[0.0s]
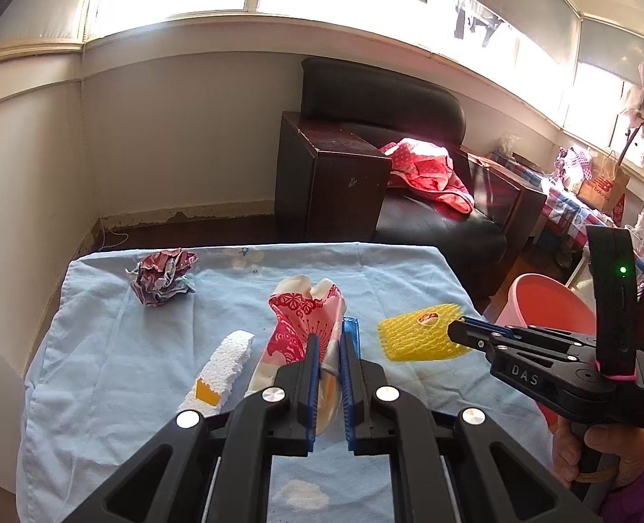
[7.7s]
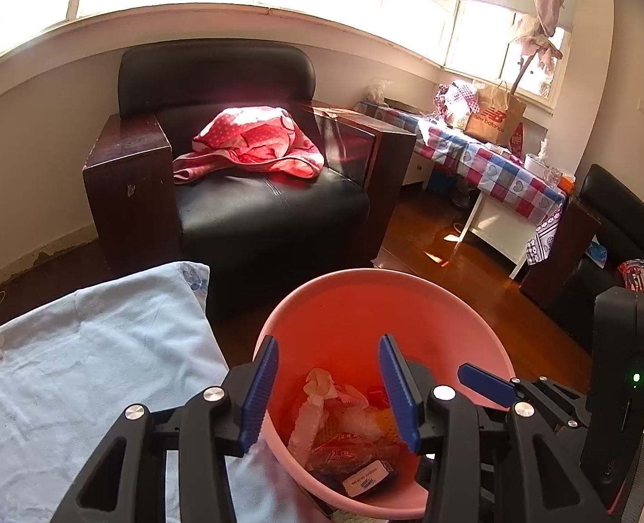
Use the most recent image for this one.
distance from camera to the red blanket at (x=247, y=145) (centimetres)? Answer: approx. 77.2 cm
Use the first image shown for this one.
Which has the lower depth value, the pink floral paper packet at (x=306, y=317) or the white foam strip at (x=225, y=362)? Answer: the pink floral paper packet
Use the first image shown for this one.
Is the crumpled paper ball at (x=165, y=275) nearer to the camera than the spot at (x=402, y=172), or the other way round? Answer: the crumpled paper ball at (x=165, y=275)
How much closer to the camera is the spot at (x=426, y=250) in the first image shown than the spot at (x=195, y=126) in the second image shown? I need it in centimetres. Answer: 38.1 cm
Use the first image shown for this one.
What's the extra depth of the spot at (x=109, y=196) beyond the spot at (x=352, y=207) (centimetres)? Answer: approx. 38.9 cm
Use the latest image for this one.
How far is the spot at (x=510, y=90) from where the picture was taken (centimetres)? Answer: approx. 121.5 cm
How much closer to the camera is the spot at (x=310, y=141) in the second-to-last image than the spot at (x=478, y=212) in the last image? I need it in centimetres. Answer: 62.7 cm
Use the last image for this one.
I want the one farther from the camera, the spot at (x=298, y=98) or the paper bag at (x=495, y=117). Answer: the paper bag at (x=495, y=117)
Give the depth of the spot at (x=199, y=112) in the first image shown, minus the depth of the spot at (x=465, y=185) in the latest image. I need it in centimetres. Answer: -72.6 cm
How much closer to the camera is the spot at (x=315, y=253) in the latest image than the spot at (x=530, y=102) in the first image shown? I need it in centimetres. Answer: 44.3 cm
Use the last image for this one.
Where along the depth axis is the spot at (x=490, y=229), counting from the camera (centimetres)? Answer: approx. 123.5 cm
